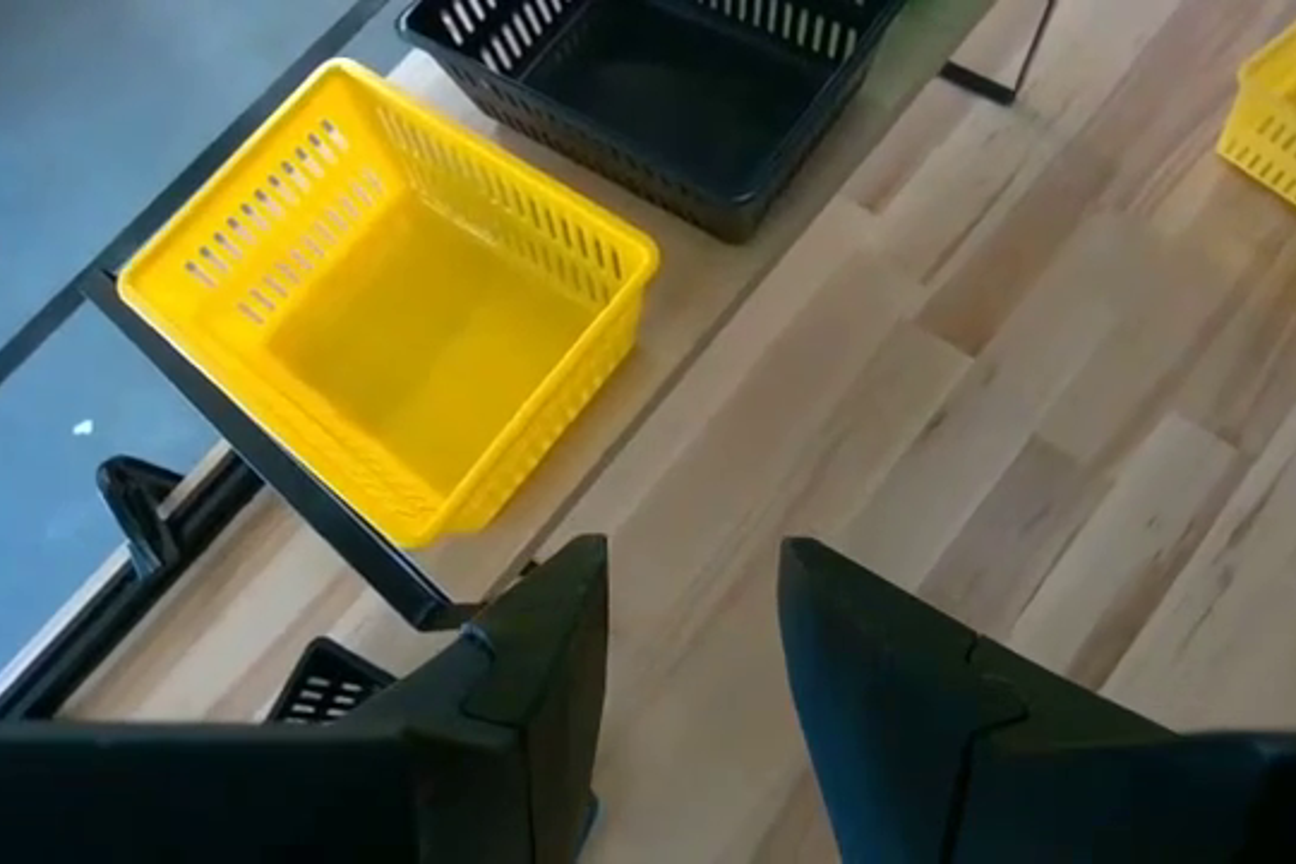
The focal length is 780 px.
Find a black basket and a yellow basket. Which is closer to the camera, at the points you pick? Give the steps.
Black basket: pixel (334, 680), depth ≈ 37.8 cm
Yellow basket: pixel (387, 284), depth ≈ 31.8 cm
Compare the depths: 31.8 < 37.8
Answer: yellow basket
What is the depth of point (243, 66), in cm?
182.6
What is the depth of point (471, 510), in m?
0.244
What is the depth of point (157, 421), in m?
1.543
